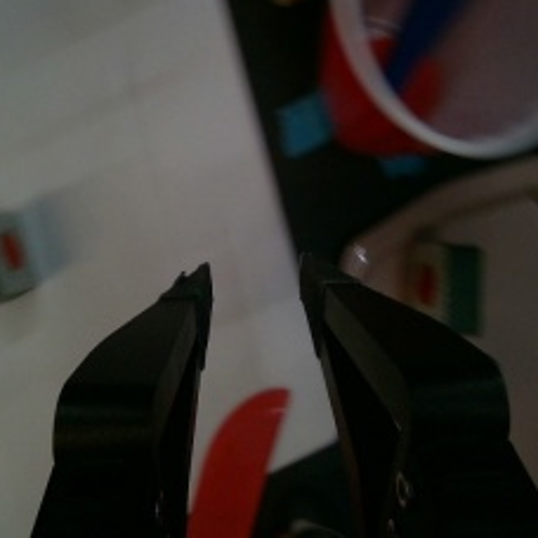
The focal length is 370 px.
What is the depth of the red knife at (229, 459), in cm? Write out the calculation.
Actual span ≈ 3.7 cm
Edge pixels: (206, 453), (265, 470)
Span in the image = √((265 − 206)² + (470 − 453)²) = 61 px
Distance from the camera = focal length × actual span / span in the image = 370 × 3.7 / 61 = 22.4 cm
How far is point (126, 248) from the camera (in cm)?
22.8
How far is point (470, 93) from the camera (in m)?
0.181
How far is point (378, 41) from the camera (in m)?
0.202
